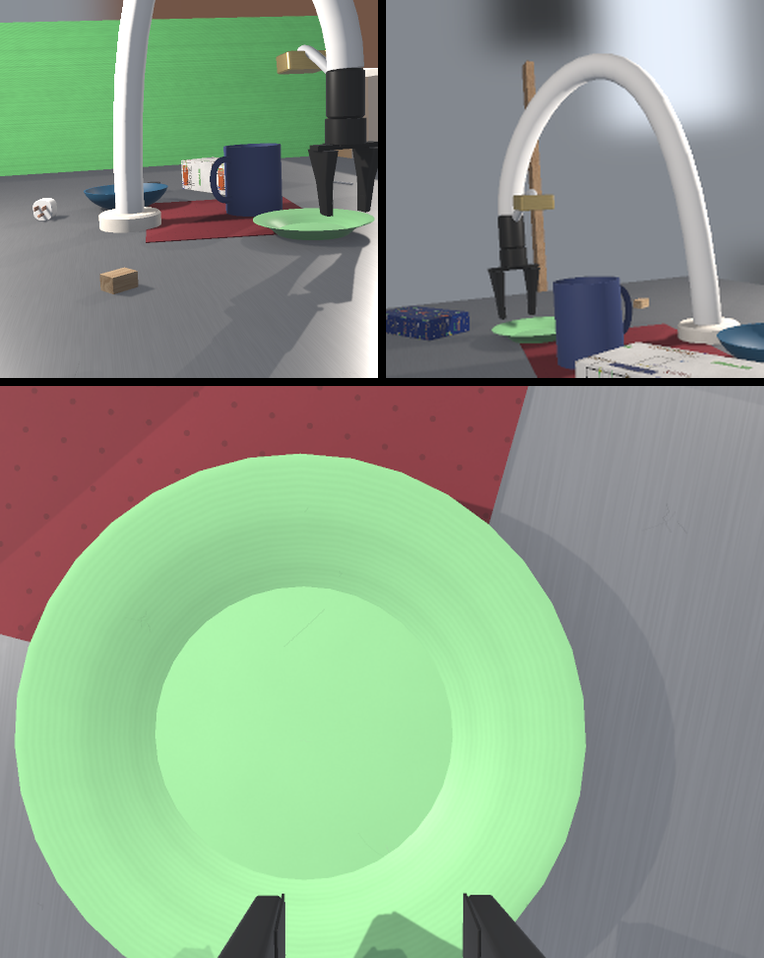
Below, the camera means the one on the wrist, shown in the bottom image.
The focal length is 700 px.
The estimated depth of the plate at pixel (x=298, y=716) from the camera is 197 millimeters.
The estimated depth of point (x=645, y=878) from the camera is 212 millimeters.
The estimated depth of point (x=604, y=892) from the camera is 212 millimeters.
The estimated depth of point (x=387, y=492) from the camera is 180 millimeters.
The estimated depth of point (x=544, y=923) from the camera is 212 millimeters.
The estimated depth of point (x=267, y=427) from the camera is 194 millimeters.
